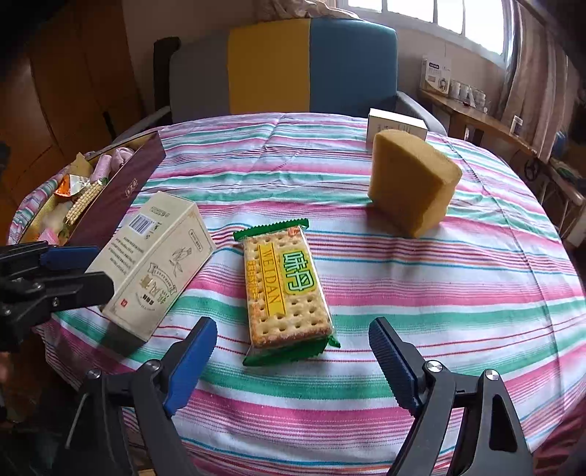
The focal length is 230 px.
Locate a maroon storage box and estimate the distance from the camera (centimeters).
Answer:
(121, 194), 22.3 centimeters

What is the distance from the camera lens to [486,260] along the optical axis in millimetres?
166

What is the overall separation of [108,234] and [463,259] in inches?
15.20

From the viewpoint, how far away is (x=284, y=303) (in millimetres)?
133

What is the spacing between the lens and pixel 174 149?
0.352 meters

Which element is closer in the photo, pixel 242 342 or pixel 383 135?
pixel 242 342

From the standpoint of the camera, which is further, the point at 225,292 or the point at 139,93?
the point at 139,93

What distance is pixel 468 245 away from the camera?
17.9 cm

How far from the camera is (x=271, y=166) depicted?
0.908 feet

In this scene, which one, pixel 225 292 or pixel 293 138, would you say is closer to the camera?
pixel 225 292

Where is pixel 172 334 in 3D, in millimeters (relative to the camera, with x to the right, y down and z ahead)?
(-84, 54, 135)

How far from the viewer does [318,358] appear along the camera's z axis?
12.7 centimetres

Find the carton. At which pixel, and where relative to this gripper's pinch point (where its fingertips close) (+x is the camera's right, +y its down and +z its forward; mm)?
[154,264], offset (-93, -32, 1)

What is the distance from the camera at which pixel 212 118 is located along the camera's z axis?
17.80 inches

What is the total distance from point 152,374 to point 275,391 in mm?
76

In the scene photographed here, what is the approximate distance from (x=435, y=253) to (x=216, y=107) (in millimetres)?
1131

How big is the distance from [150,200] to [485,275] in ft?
1.008

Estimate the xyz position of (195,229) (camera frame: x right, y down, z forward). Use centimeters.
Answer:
(-7.1, -2.0, 15.5)

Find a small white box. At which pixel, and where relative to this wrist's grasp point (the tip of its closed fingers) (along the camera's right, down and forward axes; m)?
(396, 123), offset (0.160, -0.244, 0.149)

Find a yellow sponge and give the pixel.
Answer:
[414,183]

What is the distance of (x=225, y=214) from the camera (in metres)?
0.218
